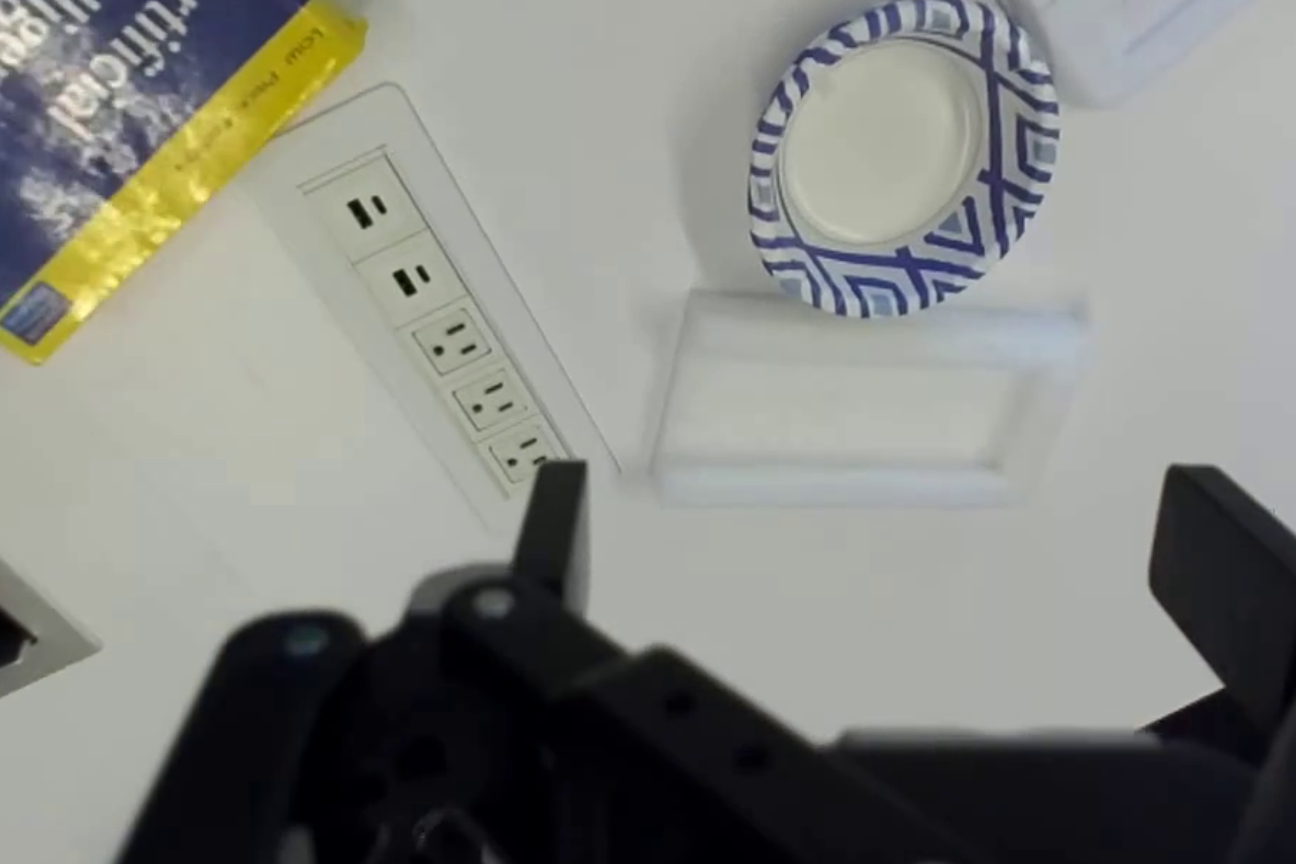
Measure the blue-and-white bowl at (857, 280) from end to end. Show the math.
Real size ≈ 14.7 cm
Edges: (750, 230), (1053, 84)
Size in pixels = √((1053 - 750)² + (230 - 84)²) = 336 px
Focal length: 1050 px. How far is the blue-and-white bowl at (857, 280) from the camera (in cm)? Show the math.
Depth = focal length · real size / size in pixels = 1050 · 14.7 / 336 = 45.9 cm
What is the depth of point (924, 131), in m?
0.498
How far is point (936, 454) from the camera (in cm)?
60.5
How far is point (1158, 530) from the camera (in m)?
0.159
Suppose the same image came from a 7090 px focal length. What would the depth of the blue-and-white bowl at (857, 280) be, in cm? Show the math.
Depth = focal length · real size / size in pixels = 7090 · 14.7 / 336 = 310.2 cm
